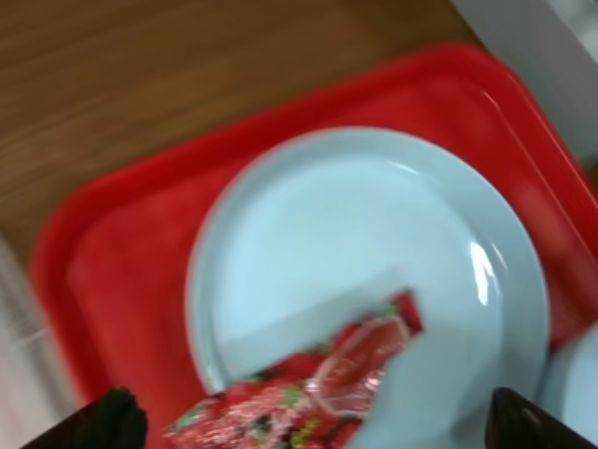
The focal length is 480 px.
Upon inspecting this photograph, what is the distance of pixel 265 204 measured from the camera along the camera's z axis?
25.8cm

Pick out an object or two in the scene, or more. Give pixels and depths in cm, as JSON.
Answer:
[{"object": "wrapper", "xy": [301, 396], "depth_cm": 21.5}, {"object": "plate", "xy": [344, 241], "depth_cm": 26.5}]

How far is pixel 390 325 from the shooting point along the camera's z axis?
0.244 m

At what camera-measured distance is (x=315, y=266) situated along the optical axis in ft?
0.850

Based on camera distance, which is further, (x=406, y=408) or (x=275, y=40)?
(x=275, y=40)

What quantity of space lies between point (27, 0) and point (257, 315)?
231mm

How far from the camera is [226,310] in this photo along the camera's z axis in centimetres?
24.7

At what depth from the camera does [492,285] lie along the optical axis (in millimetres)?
262

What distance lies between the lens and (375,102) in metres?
0.295

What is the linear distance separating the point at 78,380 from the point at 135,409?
148 mm

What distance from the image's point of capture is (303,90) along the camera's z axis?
0.293 m

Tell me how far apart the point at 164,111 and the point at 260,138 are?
0.058m

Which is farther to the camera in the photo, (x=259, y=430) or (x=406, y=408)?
(x=406, y=408)

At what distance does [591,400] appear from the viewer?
25.1cm

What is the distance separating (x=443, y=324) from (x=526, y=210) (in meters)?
0.090

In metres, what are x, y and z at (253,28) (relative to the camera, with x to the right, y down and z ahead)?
(-0.028, -0.121, 0.302)

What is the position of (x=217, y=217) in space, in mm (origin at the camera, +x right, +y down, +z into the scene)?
(-41, -3, 243)

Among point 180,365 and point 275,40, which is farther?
point 275,40
